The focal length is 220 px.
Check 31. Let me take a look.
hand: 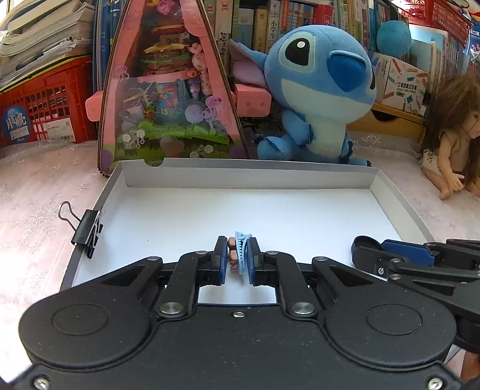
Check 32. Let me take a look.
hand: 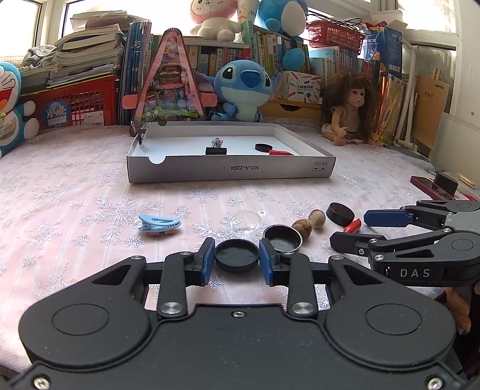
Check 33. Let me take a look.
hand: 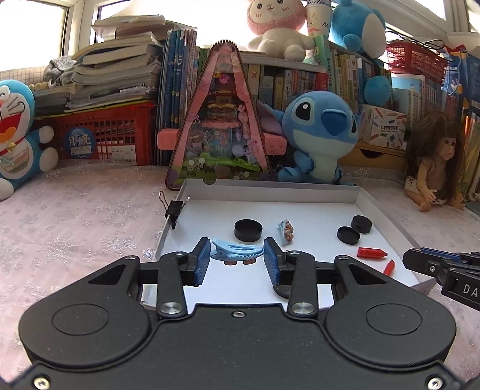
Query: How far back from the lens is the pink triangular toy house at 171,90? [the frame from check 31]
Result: around 20.9 cm
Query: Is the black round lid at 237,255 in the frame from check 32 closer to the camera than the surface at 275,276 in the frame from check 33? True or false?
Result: false
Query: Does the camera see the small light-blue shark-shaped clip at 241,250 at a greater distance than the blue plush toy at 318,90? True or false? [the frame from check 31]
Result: false
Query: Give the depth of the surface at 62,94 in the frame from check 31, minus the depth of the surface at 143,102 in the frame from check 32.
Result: -20.4 cm
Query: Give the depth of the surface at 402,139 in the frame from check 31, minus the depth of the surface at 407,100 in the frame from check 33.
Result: -8.5 cm
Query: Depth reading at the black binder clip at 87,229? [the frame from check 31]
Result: around 13.3 cm
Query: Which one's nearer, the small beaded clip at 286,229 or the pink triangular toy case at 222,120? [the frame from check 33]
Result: the small beaded clip
